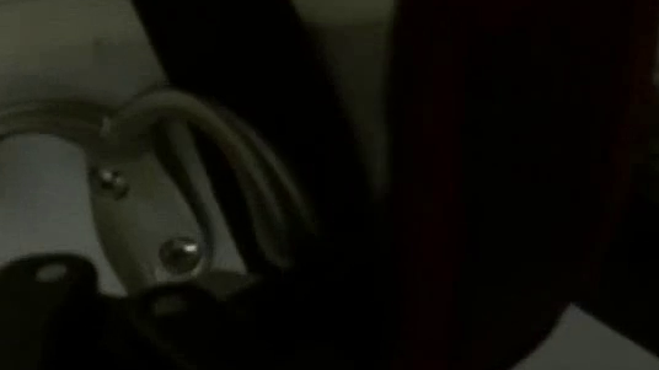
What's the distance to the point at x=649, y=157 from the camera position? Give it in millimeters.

147 millimeters

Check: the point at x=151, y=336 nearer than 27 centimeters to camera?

Yes

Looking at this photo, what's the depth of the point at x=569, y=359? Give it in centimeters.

18.4 centimeters

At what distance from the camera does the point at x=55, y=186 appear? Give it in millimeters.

165 millimeters

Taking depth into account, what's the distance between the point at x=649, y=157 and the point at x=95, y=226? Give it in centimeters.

9.8 centimeters

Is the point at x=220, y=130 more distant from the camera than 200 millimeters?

No

